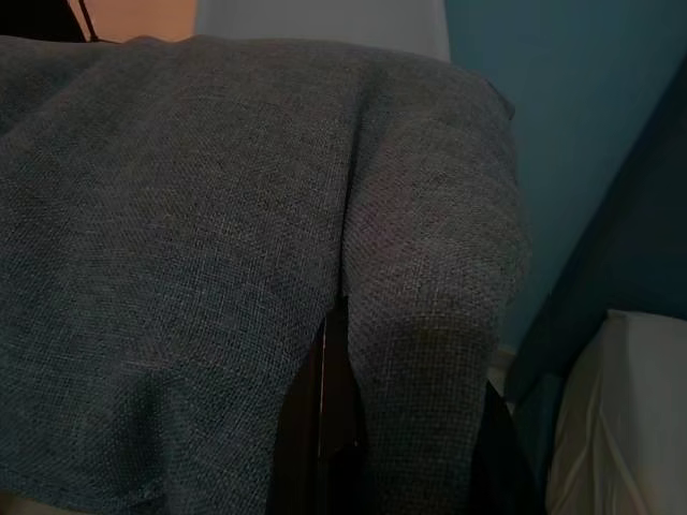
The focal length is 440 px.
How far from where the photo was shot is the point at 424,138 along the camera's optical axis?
11.8cm

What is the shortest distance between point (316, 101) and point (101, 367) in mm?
93

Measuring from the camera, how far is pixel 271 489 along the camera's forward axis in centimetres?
6.5

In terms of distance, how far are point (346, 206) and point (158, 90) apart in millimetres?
83

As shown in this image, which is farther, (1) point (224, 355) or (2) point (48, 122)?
(2) point (48, 122)

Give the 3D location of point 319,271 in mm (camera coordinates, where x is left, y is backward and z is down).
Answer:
(6, -101, 4)

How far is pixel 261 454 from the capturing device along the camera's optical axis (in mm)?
81

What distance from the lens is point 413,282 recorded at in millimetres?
77

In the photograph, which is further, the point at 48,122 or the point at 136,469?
the point at 48,122

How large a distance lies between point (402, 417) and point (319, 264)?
4.3cm

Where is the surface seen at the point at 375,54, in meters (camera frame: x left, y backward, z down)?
(-0.011, -0.159, -0.073)

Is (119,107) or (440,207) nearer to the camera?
(440,207)

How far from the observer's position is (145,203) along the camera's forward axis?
107 millimetres

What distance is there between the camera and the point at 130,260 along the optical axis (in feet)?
0.323

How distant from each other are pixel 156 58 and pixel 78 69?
0.028m

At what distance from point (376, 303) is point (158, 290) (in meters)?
0.047

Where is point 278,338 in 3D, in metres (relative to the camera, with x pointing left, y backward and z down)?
(0.014, -0.091, 0.018)

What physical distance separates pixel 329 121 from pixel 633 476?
507mm

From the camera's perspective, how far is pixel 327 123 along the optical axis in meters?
0.127

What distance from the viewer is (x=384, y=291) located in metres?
0.080

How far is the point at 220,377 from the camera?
83 millimetres
